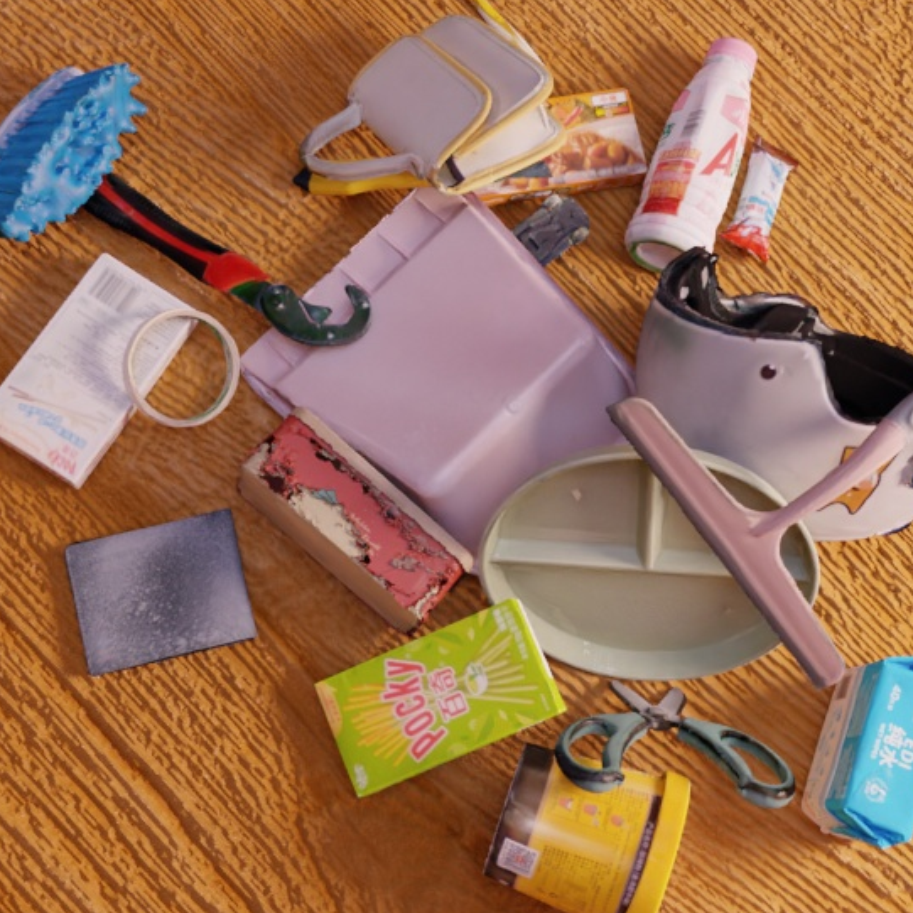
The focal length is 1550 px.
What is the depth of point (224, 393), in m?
1.11
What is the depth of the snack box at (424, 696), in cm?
106.8
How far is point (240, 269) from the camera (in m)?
1.14
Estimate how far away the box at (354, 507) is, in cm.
108.5
